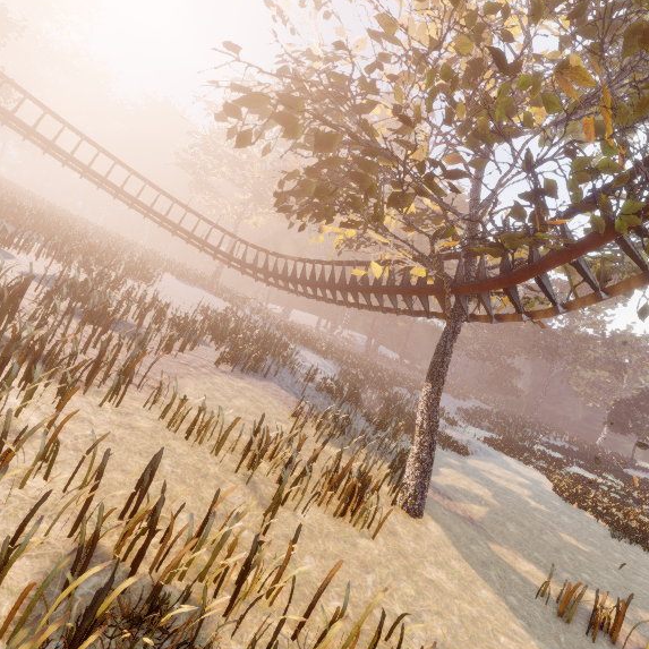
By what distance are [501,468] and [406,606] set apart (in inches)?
719

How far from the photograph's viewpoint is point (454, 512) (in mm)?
13319

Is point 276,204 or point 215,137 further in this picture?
point 215,137

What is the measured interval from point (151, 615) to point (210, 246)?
2153cm

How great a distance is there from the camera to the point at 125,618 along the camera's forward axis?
421 centimetres

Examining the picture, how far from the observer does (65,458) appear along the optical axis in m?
6.01

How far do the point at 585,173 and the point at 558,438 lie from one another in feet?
173

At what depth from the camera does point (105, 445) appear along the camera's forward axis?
6819 millimetres

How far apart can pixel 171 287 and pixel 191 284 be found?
6.84m

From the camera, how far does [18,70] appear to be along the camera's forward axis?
45.1 metres

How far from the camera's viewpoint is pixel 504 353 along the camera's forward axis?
262ft

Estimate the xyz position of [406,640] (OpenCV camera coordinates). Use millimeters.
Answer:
(1363, 5285, 6234)

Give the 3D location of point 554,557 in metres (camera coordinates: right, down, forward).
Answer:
(7.93, 8.03, 12.77)

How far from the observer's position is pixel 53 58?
47.0m

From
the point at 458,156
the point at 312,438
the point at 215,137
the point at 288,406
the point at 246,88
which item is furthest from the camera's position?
the point at 215,137

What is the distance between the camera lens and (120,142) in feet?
235

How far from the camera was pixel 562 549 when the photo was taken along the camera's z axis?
13.5 m

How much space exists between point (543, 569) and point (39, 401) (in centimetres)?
1470

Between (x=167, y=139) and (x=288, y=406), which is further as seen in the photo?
(x=167, y=139)

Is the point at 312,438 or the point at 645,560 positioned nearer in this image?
the point at 312,438

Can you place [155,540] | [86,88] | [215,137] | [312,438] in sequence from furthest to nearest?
[86,88]
[215,137]
[312,438]
[155,540]

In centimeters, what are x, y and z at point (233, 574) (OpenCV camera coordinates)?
(-138, 380, 563)

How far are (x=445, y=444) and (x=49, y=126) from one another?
62.3m
